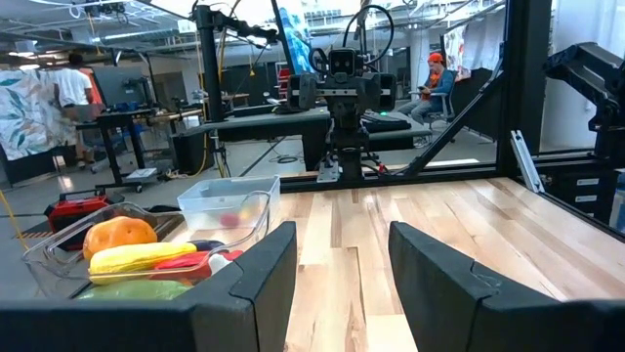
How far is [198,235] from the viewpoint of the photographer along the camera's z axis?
601 mm

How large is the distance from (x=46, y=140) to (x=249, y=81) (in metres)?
2.741

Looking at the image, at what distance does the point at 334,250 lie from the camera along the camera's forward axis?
49.4cm

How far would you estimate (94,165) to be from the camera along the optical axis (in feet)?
14.989

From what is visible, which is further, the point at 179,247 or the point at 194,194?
the point at 194,194

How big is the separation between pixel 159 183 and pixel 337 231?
4.165 m

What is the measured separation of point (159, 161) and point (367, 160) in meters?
4.541

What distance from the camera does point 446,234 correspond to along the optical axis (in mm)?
509

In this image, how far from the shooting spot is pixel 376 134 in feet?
3.649

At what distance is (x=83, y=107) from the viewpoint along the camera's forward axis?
3.838 meters

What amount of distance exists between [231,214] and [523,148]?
631mm

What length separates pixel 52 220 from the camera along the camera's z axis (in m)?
2.565

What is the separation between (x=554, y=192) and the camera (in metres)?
0.747

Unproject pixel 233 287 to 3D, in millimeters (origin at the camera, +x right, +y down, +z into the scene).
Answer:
(-16, 21, 62)

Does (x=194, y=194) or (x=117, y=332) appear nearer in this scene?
(x=117, y=332)

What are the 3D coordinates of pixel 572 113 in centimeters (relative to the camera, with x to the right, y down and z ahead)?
(306.1, -77.4, 372.1)

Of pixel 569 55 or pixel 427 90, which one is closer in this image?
pixel 569 55

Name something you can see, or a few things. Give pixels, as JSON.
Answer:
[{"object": "table", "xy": [430, 230]}]
